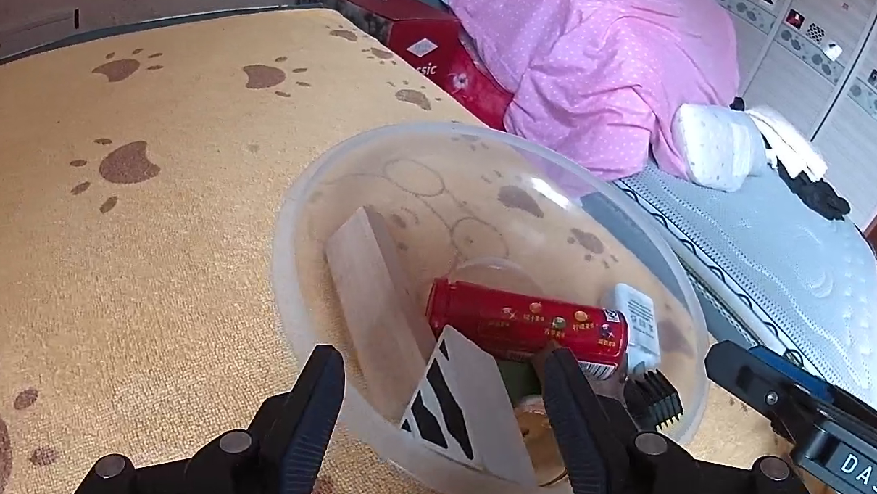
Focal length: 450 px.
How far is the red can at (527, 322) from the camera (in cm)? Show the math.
Physical size ≈ 2.7 cm
Opposite edges: (521, 359), (533, 296)
Size in pixels = √((533 − 521)² + (359 − 296)²) = 64 px
Depth = focal length × physical size ÷ size in pixels = 450 × 2.7 ÷ 64 = 19.0 cm
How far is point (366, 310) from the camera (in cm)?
17.7
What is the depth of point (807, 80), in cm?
237.7
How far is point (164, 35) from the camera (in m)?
0.332
